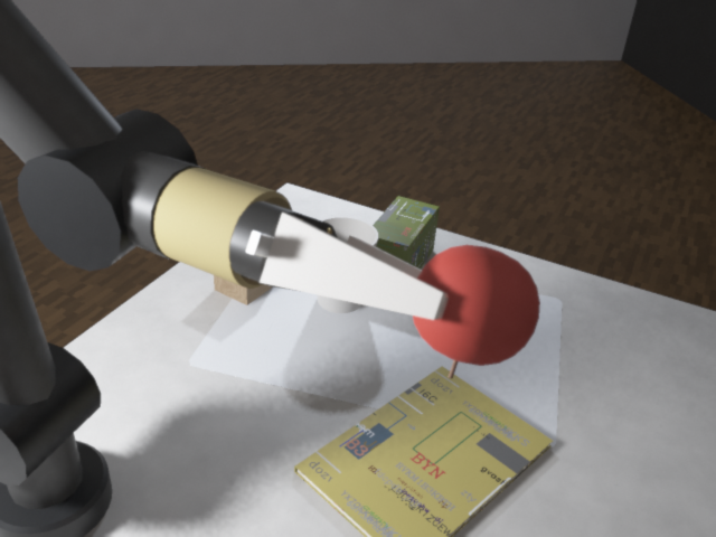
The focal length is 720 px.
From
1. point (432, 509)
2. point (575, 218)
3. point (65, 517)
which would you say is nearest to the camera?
point (65, 517)

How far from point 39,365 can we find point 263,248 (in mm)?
303

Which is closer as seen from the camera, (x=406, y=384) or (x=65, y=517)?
(x=65, y=517)

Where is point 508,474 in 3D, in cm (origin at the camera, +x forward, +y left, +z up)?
(74.0, -15.5, -21.3)

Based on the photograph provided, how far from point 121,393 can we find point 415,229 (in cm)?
44.2

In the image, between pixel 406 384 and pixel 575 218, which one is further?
pixel 575 218

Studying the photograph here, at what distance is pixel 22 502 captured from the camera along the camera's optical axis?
2.105 ft

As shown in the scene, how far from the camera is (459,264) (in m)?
0.355

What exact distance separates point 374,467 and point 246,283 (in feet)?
1.210

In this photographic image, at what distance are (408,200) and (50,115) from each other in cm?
67.9

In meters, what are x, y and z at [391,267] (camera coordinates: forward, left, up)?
(0.357, -0.016, 0.000)

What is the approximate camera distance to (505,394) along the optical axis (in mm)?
852

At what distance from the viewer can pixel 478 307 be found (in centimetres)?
34.5

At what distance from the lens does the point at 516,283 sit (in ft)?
1.154

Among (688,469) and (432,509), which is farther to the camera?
(688,469)

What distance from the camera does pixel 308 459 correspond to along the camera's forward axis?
2.433 feet

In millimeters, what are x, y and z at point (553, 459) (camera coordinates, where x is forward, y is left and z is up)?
(773, -210, -205)

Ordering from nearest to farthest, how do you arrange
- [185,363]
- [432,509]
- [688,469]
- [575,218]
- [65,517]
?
[65,517]
[432,509]
[688,469]
[185,363]
[575,218]

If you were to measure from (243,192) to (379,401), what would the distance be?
1.505 feet

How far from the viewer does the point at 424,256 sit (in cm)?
106.4

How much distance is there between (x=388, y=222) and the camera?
101.8 cm

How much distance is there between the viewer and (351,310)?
96.5cm

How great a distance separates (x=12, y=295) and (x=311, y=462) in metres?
0.340
